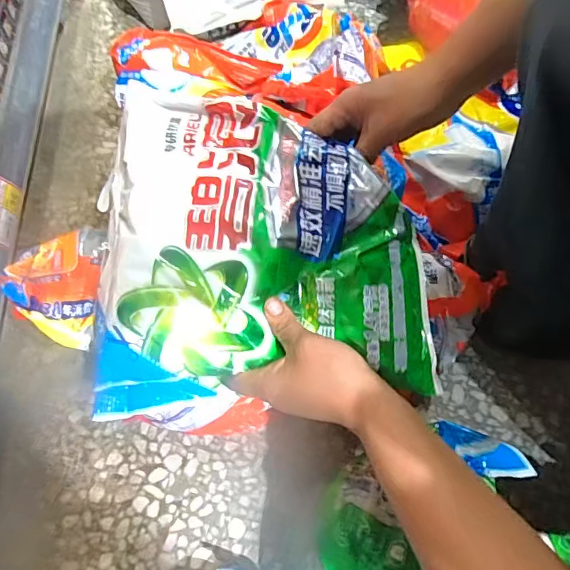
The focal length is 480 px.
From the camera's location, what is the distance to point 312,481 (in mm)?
459

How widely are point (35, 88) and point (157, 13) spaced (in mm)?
201

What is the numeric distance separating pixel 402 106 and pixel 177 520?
1.319 ft

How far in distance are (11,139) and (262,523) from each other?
0.467 meters

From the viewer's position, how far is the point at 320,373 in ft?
1.045

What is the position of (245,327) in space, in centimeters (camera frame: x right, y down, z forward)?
(-2.9, 3.1, 35.5)

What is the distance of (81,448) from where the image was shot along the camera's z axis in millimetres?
459

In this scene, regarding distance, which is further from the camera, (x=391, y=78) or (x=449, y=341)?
(x=449, y=341)

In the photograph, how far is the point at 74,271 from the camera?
46.0cm

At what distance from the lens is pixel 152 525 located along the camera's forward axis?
0.436 metres

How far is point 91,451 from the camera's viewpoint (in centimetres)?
45.8

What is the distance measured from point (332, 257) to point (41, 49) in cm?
45.1

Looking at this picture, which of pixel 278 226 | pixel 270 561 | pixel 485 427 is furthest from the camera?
pixel 485 427

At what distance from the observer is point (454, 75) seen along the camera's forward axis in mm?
334

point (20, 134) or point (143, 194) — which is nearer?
point (143, 194)

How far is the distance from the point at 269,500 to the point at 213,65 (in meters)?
0.472

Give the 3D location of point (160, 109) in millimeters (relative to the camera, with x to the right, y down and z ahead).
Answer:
(-108, -153, 416)

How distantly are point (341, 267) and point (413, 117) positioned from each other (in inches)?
4.87

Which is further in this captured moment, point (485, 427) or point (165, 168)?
point (485, 427)

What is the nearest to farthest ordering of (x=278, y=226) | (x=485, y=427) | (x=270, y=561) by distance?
(x=278, y=226)
(x=270, y=561)
(x=485, y=427)

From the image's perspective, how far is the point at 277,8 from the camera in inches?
24.75

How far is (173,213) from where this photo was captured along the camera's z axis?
0.365 meters

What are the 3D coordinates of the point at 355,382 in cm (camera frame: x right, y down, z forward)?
(4.6, 6.4, 31.0)
